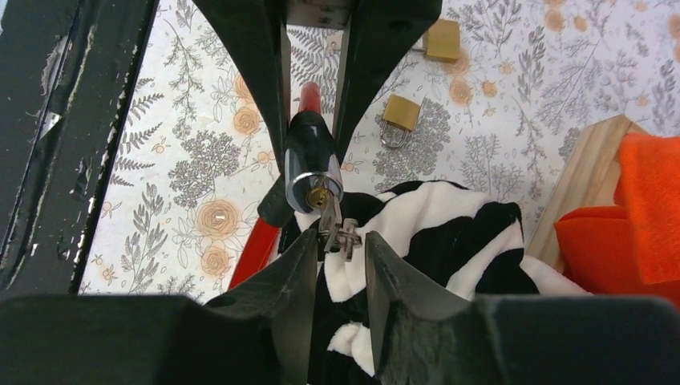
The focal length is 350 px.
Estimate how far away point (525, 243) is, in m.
0.40
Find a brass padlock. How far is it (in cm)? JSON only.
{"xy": [402, 110], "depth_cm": 38.3}
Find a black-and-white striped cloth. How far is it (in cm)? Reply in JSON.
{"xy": [451, 230], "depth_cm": 29.6}
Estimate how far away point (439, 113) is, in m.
0.40
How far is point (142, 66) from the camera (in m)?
0.35
